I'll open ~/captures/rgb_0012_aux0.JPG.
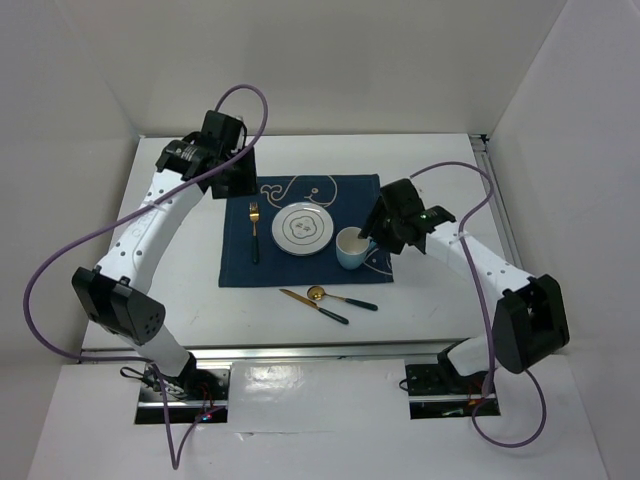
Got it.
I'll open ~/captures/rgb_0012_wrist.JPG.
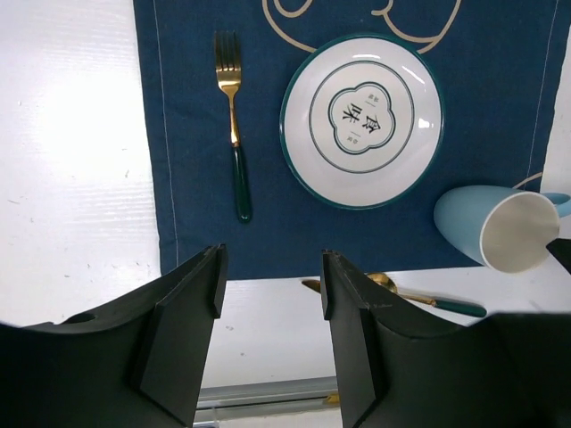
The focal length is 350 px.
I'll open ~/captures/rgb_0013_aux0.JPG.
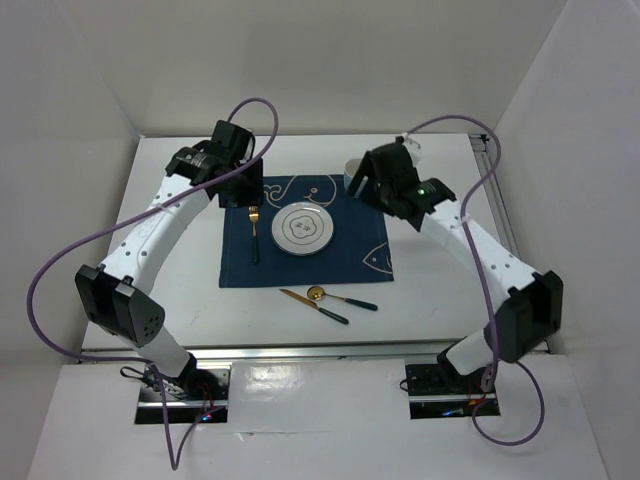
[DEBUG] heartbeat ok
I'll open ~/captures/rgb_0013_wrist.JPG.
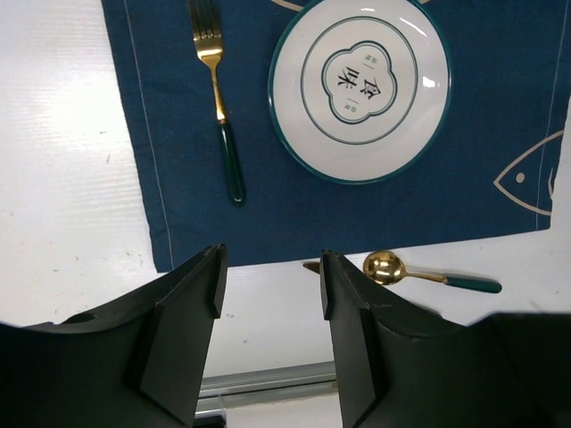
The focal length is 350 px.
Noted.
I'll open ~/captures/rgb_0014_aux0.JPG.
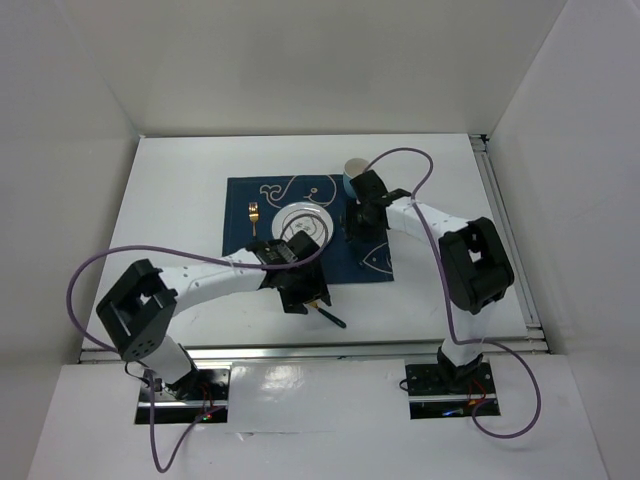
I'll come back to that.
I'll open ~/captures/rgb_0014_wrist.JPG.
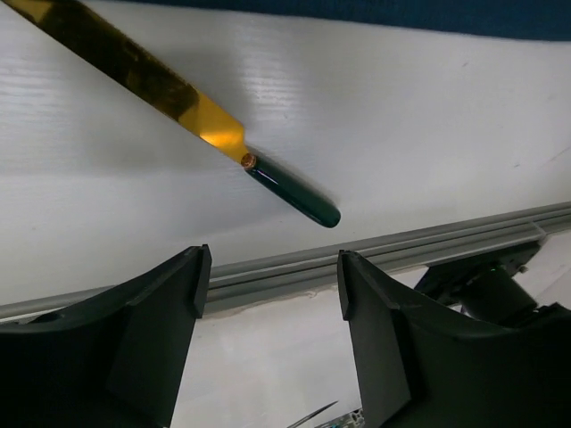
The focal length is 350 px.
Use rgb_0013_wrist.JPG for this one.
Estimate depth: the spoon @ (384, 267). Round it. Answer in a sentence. The depth at the spoon @ (384, 267) is 0.41 m.
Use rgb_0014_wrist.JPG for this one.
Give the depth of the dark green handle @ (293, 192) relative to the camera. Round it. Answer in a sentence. Seen from the camera, the dark green handle @ (293, 192) lies at a depth of 0.19 m.
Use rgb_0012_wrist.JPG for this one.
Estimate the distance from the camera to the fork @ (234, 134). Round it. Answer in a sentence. The depth of the fork @ (234, 134) is 0.36 m.
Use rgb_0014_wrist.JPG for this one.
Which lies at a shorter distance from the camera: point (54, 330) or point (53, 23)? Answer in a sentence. In the comparison between point (54, 330) and point (53, 23), the closer to the camera is point (54, 330).
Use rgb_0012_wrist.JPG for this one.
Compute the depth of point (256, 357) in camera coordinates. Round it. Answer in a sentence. Point (256, 357) has a depth from the camera of 0.44 m.
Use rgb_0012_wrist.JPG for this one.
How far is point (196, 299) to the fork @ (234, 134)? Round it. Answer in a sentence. As the crow flies, point (196, 299) to the fork @ (234, 134) is 0.27 m.
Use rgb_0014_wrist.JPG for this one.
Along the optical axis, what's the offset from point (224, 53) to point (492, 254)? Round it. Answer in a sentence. The camera's distance to point (492, 254) is greater than its distance to point (224, 53) by 0.25 m.
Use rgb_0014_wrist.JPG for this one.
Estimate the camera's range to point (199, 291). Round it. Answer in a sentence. The range from the camera to point (199, 291) is 0.14 m.
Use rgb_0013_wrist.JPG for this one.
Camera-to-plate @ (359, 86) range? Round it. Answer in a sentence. As far as I can tell, the plate @ (359, 86) is 0.34 m from the camera.
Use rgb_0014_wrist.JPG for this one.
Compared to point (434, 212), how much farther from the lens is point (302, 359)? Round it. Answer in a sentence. The difference in camera distance, point (302, 359) minus point (434, 212), is 0.10 m.
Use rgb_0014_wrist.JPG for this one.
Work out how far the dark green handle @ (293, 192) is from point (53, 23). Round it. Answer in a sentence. A straight line from the dark green handle @ (293, 192) to point (53, 23) would be 0.12 m long.
